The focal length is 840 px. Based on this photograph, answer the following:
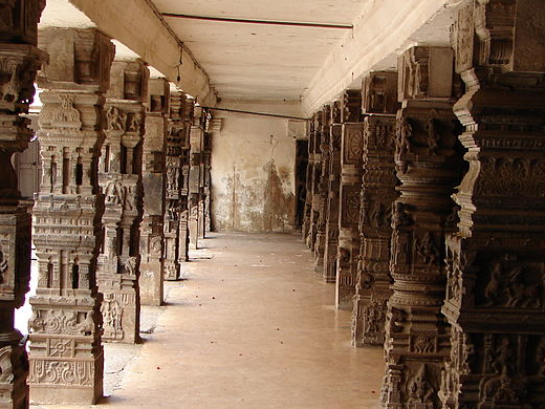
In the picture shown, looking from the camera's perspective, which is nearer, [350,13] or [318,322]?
[350,13]

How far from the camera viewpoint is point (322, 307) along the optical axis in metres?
12.1

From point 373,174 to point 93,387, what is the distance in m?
3.94

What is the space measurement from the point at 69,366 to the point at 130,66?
9.80 feet

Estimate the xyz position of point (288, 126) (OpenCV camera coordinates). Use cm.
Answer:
(45, -217, 2346)

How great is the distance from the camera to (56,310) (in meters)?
6.92

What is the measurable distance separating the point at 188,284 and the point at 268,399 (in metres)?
6.52

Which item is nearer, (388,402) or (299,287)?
(388,402)

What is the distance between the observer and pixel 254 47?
1106 centimetres

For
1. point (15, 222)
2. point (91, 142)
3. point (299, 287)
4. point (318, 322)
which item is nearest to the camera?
point (15, 222)

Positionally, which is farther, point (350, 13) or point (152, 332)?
point (152, 332)

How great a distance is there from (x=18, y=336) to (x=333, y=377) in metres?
4.11

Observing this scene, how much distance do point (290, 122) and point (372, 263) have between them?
14243 millimetres

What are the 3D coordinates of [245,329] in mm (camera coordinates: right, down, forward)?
(-333, 1558, 10376)

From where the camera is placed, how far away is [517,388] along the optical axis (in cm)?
465

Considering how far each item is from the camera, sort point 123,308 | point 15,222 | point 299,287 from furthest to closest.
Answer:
point 299,287 > point 123,308 > point 15,222

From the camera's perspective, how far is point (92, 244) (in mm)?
6798

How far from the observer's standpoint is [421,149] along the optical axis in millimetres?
6792

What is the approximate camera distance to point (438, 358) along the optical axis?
7.04 metres

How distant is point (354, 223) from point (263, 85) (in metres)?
6.69

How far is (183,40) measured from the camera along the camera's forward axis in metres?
10.8

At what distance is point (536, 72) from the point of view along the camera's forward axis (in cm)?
439

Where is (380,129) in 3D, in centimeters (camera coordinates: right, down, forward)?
(117, -81, 906)
